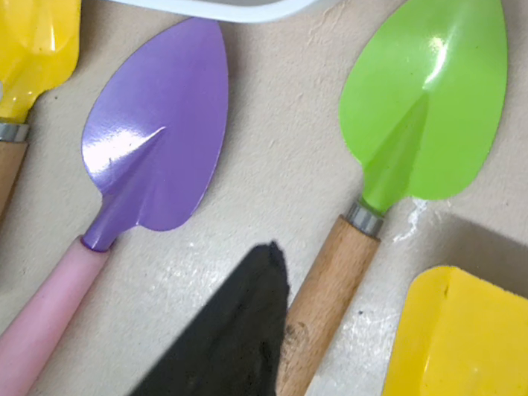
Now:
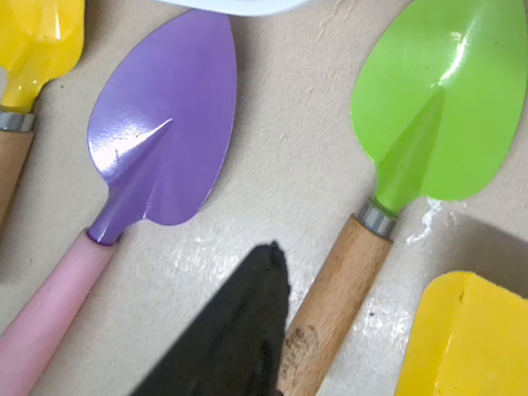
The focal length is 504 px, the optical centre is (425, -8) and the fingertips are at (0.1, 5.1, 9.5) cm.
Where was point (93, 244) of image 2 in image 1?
[87, 251]
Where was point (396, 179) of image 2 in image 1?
[383, 180]
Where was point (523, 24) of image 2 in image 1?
[502, 30]
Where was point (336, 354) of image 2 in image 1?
[326, 351]
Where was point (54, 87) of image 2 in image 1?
[48, 98]
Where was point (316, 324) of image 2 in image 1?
[306, 321]
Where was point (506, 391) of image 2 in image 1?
[490, 383]
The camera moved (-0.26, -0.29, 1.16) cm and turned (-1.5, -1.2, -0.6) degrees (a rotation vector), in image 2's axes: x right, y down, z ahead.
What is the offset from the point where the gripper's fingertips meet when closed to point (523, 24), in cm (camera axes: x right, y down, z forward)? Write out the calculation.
Same point in image 1: (502, 30)
Lens distortion: small
Corrected for the turn = (502, 30) rotated by (1.5, 1.2, 0.6) degrees = (512, 18)
Parallax in x = 512 - 523 = -11 px
Pixels from centre = 512 - 425 = 87 px
Depth = (focal length · move right - pixels from centre · move ahead) / parallax = (504 · (-0.26) - 87 · 1.16) / (-11) = (-131.04 - 100.92) / (-11) = -231.96 / (-11) = 21.1 cm
Right of the camera = (x - centre x) · depth / focal length = (523 - 425) · 21.1 / 504 = 4.1 cm
Down from the camera = (y - centre y) · depth / focal length = (24 - (-8)) · 21.1 / 504 = 1.3 cm
Offset = (right, down, depth) - fingertips = (4.1, 1.3, 21.1) - (0.1, 5.1, 9.5) = (4.0, -3.8, 11.6) cm
Is that point where the fingertips would close? no
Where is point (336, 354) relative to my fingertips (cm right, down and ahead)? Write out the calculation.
Same point in image 1: (326, 351)
Lens distortion: small
Corrected for the turn = (326, 351) rotated by (1.5, 1.2, 0.6) degrees = (335, 329)
Parallax in y = 329 - 354 = -25 px
Pixels from centre = 329 - (-8) = 337 px
Depth = (focal length · move down - pixels from centre · move ahead) / parallax = (504 · (-0.29) - 337 · 1.16) / (-25) = (-146.16 - 390.92) / (-25) = -537.08 / (-25) = 21.5 cm
Right of the camera ≈ -3.8 cm
Down from the camera ≈ 14.4 cm
Offset = (right, down, depth) - fingertips = (-3.8, 14.4, 21.5) - (0.1, 5.1, 9.5) = (-3.9, 9.3, 12.0) cm
Is that point where the fingertips would close? no
